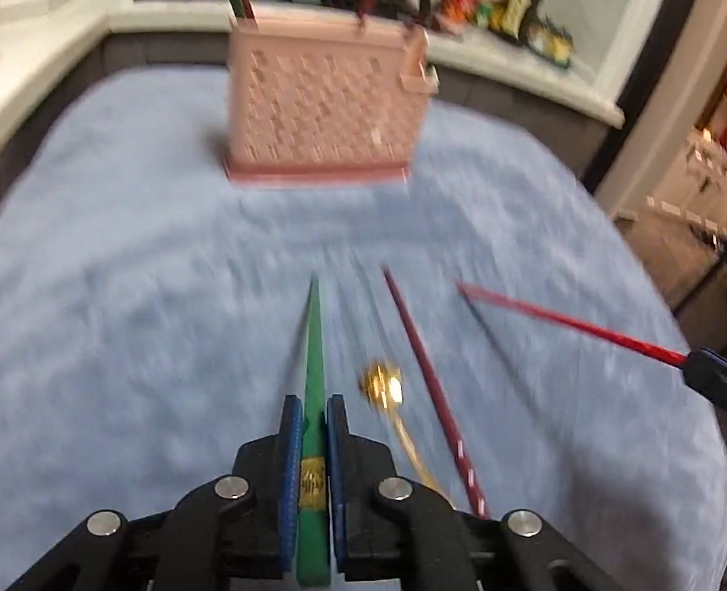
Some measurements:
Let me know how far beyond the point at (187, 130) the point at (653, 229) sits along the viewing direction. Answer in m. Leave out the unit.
2.245
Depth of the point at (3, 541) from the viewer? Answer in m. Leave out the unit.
0.125
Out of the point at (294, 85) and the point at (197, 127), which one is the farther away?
point at (197, 127)
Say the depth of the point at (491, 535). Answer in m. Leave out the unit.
0.066
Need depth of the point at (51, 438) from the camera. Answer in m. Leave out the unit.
0.168
